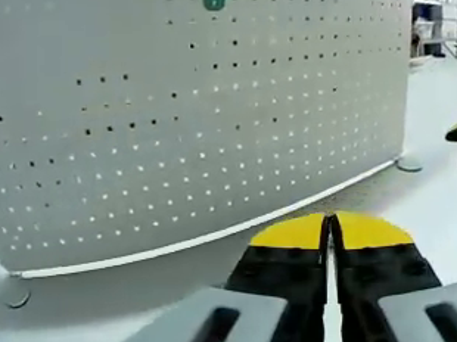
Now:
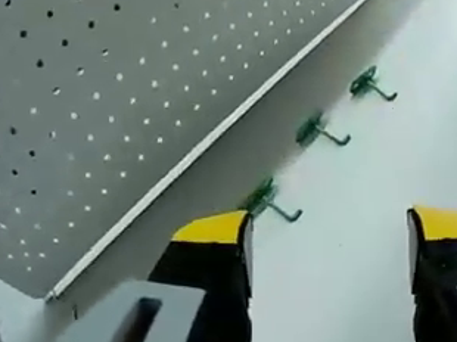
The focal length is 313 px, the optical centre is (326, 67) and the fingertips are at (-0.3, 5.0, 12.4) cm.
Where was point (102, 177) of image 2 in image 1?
[102, 226]
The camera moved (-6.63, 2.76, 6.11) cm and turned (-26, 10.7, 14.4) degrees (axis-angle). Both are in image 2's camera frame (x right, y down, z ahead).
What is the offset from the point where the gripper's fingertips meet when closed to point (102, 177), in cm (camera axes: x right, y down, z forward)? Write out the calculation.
Match in image 1: (102, 226)
Lens distortion: too large to triangulate
Depth by eye ≈ 21.3 cm
Right of the camera ≈ -19.9 cm
Down from the camera ≈ 9.8 cm
From the fingertips = (right, down, depth) - fingertips = (-19.9, 9.8, 21.3) - (-0.3, 5.0, 12.4) = (-19.6, 4.8, 8.9) cm
Between the fingers? no
